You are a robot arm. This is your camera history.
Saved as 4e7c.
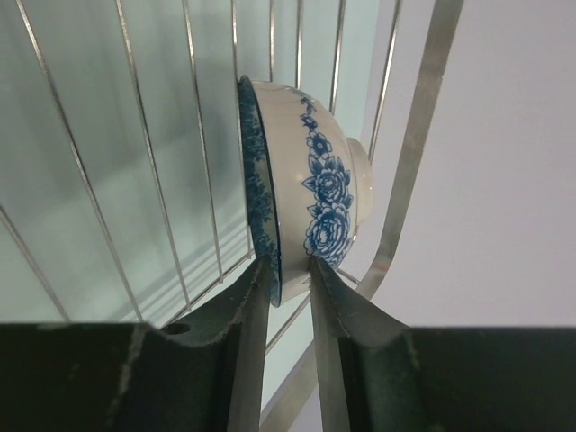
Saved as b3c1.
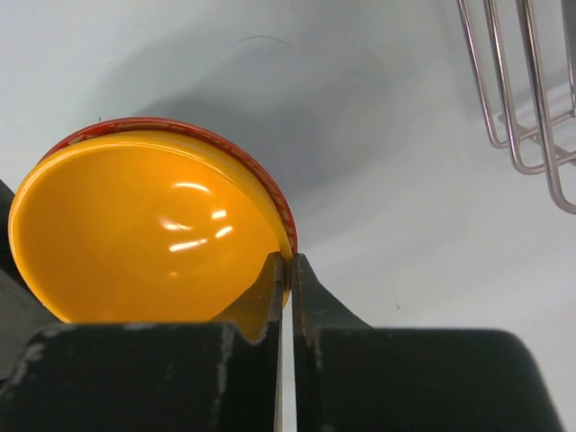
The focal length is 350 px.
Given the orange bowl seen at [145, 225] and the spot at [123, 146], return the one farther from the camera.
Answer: the orange bowl seen at [145, 225]
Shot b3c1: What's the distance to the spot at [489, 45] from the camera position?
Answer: 175 millimetres
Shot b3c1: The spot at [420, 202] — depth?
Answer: 213 millimetres
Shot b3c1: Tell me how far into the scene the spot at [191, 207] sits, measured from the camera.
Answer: 176 millimetres
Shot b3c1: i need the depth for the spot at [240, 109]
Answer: 181 millimetres
